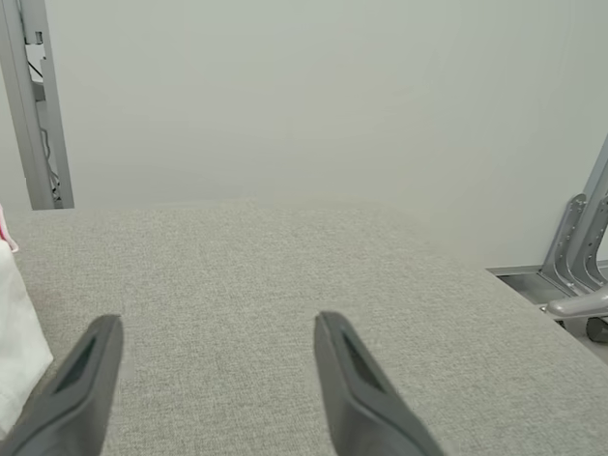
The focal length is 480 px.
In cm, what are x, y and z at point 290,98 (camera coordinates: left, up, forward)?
(2.5, 20.2, 78.2)

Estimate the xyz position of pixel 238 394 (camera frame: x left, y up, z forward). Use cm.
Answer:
(3.5, -8.9, 24.5)

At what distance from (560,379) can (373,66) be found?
0.601 meters

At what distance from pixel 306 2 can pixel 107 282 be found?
1.853 ft

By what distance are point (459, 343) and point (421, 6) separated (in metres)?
0.617

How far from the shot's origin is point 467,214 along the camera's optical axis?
98.9cm

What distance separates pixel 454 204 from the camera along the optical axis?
97.0cm

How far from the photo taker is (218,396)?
241 millimetres

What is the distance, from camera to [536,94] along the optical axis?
917 mm

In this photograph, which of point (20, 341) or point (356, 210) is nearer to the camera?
point (20, 341)

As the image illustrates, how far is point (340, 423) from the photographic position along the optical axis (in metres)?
0.083

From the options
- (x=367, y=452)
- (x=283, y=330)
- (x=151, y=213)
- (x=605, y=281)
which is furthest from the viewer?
(x=605, y=281)

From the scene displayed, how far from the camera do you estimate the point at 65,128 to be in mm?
688

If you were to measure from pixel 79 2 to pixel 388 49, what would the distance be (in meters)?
0.459

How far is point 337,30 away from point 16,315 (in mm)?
685

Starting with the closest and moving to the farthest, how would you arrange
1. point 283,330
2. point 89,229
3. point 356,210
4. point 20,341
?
point 20,341, point 283,330, point 89,229, point 356,210

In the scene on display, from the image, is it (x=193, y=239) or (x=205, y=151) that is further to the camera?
(x=205, y=151)

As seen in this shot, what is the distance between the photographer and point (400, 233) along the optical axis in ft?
1.599

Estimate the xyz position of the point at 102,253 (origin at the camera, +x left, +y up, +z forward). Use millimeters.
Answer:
(160, -19, 359)

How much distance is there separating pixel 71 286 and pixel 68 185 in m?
0.481

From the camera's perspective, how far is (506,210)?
1.014m

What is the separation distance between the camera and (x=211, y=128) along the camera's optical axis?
2.494ft
